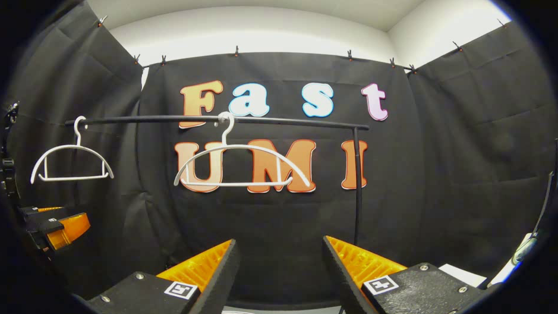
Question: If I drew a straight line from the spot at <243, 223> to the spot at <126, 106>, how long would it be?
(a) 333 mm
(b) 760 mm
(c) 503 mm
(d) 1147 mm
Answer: (d)

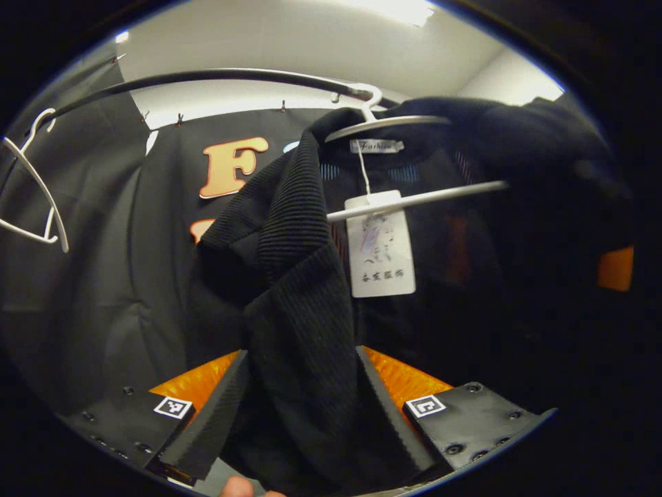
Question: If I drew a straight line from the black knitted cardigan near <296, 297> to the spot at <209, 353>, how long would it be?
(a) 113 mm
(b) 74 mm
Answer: (a)

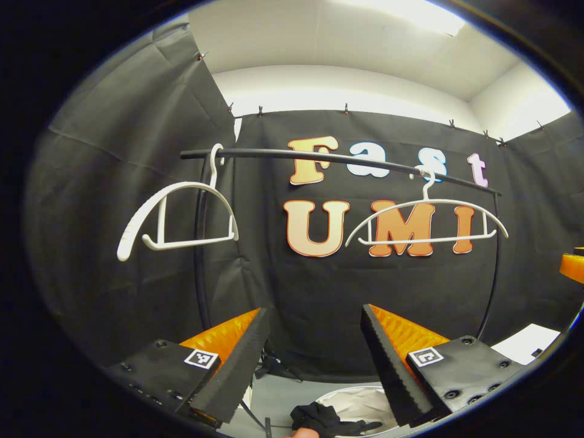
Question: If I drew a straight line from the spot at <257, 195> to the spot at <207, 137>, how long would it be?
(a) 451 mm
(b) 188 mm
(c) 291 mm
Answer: (a)

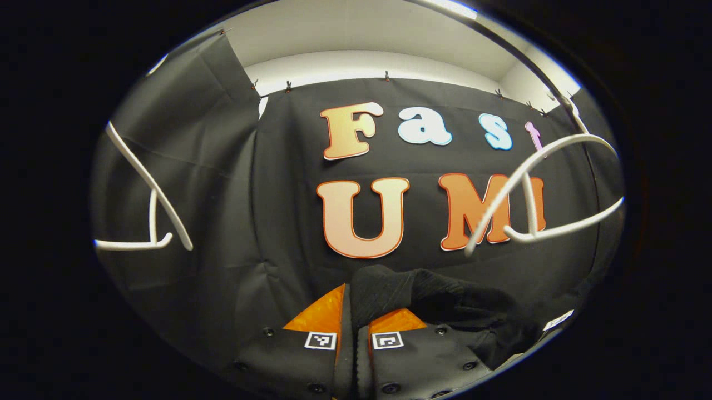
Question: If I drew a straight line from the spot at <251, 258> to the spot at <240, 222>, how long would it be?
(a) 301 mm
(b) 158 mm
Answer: (b)

